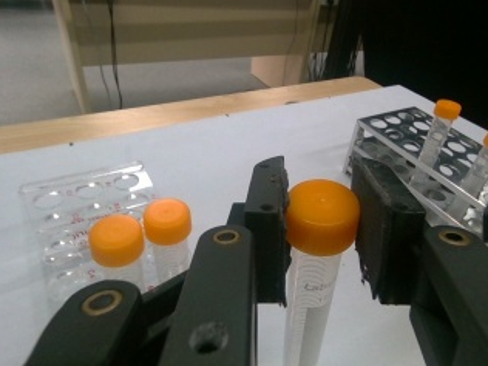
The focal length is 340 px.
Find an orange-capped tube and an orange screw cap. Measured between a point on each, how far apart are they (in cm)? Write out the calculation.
Orange-capped tube: at (167, 215), depth: about 15.0 cm
Orange screw cap: at (116, 232), depth: about 13.8 cm
Offset in the image plane: about 1.8 cm
Depth offset = 15.0 - 13.8 = 1.2 cm
Total distance = sqrt(offset in the image plane^2 + depth offset^2) = sqrt(1.8^2 + 1.2^2) = 2.2 cm
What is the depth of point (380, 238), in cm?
8.0
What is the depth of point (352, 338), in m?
0.246
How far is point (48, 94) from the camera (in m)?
1.851
